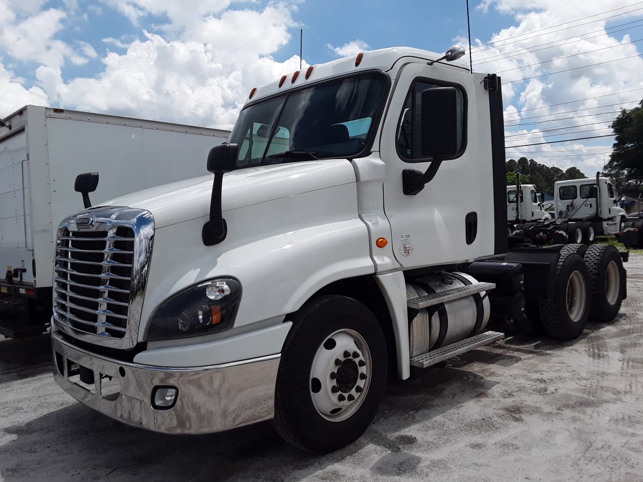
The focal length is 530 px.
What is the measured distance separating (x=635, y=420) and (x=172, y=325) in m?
3.43

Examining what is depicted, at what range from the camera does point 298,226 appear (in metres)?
3.54

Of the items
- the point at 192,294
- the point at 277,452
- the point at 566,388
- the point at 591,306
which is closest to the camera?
the point at 192,294

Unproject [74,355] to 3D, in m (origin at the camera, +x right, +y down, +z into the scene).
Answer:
(-1.60, 0.74, 3.45)

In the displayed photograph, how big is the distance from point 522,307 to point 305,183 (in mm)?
3404

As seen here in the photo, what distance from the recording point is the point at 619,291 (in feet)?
24.1

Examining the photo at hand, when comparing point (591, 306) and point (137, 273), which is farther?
point (591, 306)

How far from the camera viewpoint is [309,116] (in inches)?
170

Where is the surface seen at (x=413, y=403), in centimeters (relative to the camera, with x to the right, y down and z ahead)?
(77, 136, 445)

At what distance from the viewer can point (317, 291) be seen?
342 cm

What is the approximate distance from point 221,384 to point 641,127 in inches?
2784

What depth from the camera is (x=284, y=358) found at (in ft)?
10.5

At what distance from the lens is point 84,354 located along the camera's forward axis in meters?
3.35

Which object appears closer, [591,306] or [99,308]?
[99,308]

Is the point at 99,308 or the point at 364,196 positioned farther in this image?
the point at 364,196

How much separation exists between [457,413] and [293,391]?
166 cm

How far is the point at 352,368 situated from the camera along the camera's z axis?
3.57 m

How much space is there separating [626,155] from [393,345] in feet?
229

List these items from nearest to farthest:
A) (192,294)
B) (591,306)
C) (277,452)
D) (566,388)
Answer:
(192,294), (277,452), (566,388), (591,306)

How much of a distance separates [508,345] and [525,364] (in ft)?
2.56

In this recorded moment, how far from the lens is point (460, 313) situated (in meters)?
4.77

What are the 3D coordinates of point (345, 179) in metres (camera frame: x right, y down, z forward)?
(0.17, -0.44, 3.79)

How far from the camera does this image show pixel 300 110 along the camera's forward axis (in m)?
4.40
